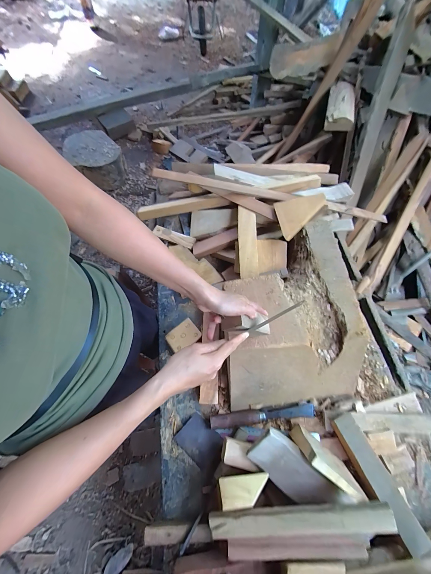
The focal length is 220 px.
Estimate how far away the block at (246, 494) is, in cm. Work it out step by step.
Opposite edges: (218, 480), (267, 480)
Physical span ≈ 9.6 cm
Apparent span = 267 − 218 = 49 px
Depth = focal length × physical span ÷ apparent span = 220 × 9.6 ÷ 49 = 43.1 cm
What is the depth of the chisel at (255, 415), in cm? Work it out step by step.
Opposite edges: (209, 423), (314, 408)
Physical span ≈ 26.1 cm
Apparent span = √((314 − 209)² + (423 − 408)²) = 106 px
Depth = focal length × physical span ÷ apparent span = 220 × 26.1 ÷ 106 = 54.2 cm
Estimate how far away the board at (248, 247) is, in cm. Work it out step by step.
Opposite edges: (245, 208), (249, 278)
Physical span ≈ 20.2 cm
Apparent span = √((249 − 245)² + (278 − 208)²) = 70 px
Depth = focal length × physical span ÷ apparent span = 220 × 20.2 ÷ 70 = 63.5 cm
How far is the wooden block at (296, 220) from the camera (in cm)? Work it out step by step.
Opposite edges: (276, 217), (326, 202)
Physical span ≈ 14.7 cm
Apparent span = √((326 − 276)² + (217 − 202)²) = 52 px
Depth = focal length × physical span ÷ apparent span = 220 × 14.7 ÷ 52 = 62.2 cm
